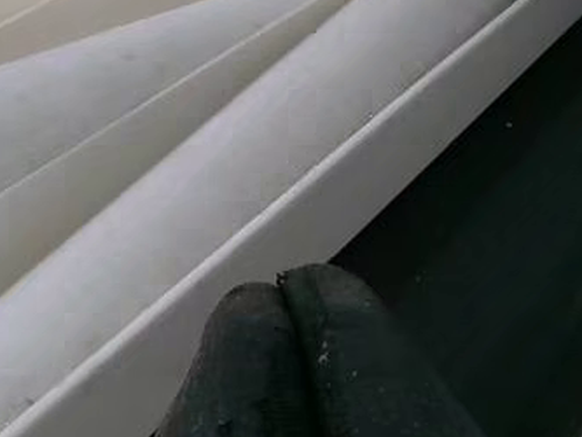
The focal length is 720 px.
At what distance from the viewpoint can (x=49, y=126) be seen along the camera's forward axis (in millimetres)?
156

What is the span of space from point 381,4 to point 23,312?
12.0cm

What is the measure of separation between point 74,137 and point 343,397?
111 millimetres

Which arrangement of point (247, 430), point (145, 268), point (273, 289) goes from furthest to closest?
point (145, 268) → point (273, 289) → point (247, 430)

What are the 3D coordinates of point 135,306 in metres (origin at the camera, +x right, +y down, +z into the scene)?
(-0.029, 0.016, 0.132)

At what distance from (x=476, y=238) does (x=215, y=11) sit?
3.61 inches

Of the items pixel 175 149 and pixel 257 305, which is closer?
pixel 257 305

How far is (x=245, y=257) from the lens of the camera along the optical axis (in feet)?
0.443

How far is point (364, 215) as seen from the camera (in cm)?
17.5

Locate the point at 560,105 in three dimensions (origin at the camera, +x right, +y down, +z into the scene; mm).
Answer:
(85, -36, 234)

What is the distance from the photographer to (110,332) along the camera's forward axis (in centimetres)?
12.9

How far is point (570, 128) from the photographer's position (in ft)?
0.742

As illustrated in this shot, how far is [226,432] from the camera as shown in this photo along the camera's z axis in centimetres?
6.3

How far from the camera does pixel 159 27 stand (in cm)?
18.0

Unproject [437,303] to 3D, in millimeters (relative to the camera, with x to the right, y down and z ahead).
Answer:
(36, 21, 179)

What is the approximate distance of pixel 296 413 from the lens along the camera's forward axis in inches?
2.59

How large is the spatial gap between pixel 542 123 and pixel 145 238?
0.468ft

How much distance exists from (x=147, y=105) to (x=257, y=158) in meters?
0.033

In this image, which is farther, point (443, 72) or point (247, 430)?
point (443, 72)

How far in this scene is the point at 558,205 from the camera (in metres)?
0.204

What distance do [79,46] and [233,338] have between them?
119 millimetres

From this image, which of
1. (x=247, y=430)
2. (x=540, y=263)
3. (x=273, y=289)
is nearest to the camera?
(x=247, y=430)

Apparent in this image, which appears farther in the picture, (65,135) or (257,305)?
(65,135)
